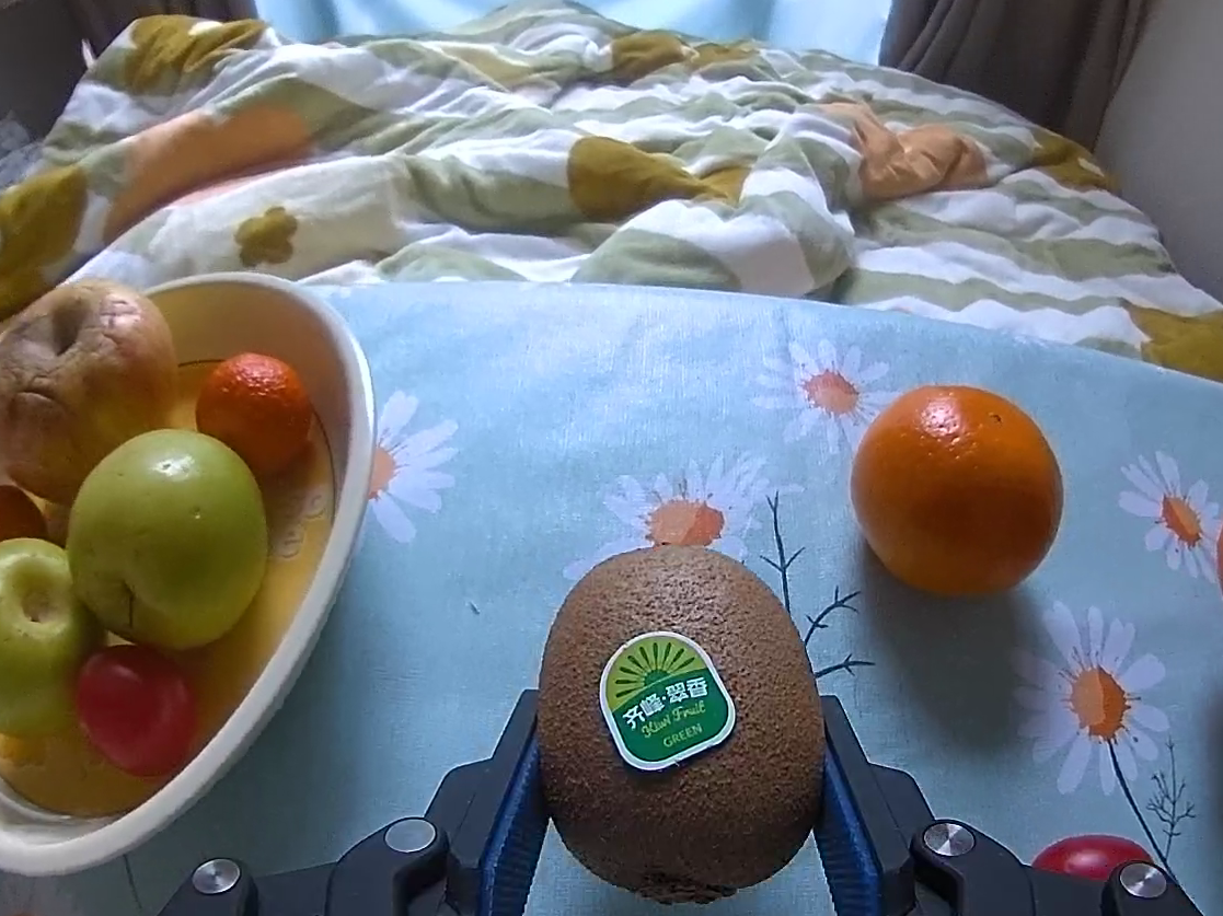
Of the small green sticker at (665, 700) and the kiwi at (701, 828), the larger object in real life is the kiwi.
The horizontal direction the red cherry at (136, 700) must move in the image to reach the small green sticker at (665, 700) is right.
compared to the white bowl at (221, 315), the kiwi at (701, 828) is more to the right in this shot.
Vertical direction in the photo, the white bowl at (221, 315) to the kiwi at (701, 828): down.
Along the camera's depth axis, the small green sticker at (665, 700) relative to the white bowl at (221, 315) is closer.
